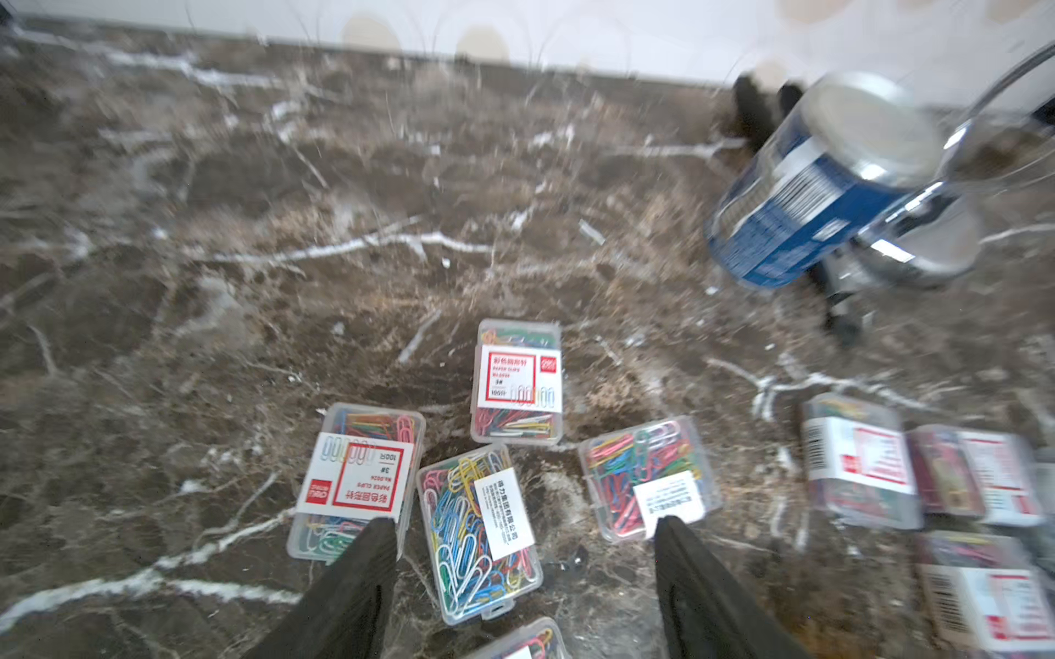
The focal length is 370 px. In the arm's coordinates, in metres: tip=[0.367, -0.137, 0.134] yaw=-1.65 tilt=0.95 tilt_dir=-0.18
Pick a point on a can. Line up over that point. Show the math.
Can: at (851, 154)
Spot straight below the gripper: (495, 533)
Gap right in the image ≈ 0.186 m
Gap up in the image ≈ 0.174 m
Image right, in the arm's axes = (cos(yaw), sin(yaw)) = (cos(-1.65), sin(-1.65)) = (-0.079, -0.997)
Image up, in the arm's axes = (-sin(yaw), cos(yaw)) = (0.997, -0.079)
Move = gap right × image right + gap up × image up = 0.186 × (-0.079, -0.997) + 0.174 × (0.997, -0.079) = (0.159, -0.199) m
Goal = tip + move = (0.367, -0.137) + (0.159, -0.199) = (0.526, -0.336) m
Length of the move = √(0.159² + (-0.199)²) = 0.255 m
Already lined up (within 0.02 m)? 0.255 ≥ 0.02, so no
